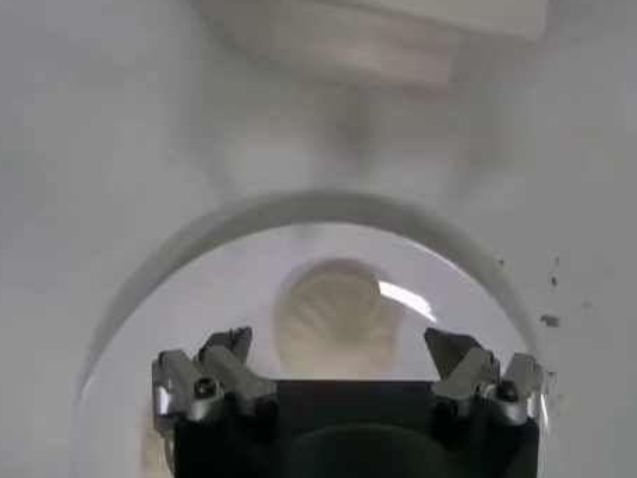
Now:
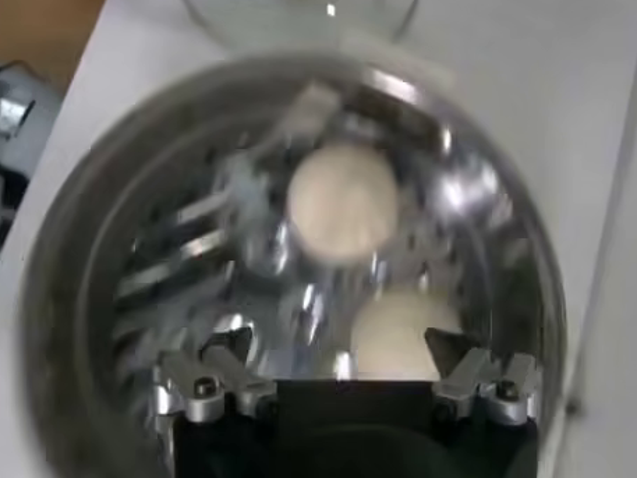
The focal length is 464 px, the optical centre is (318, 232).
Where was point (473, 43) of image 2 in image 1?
out of view
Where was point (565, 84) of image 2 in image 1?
out of view
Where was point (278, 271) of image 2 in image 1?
out of view
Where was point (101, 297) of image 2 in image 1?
out of view
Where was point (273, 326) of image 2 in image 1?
out of view
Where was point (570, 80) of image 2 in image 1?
out of view
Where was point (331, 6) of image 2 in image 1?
out of view
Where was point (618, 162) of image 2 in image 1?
out of view
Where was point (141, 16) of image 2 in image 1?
out of view
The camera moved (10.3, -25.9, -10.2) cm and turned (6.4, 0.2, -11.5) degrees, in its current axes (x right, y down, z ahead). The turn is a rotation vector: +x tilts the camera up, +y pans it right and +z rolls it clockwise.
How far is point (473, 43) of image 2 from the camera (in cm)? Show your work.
Same point in image 1: out of view, so can't triangulate
Depth ≈ 52.9 cm
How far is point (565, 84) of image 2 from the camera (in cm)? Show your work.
Same point in image 1: out of view, so can't triangulate
Depth ≈ 54.1 cm
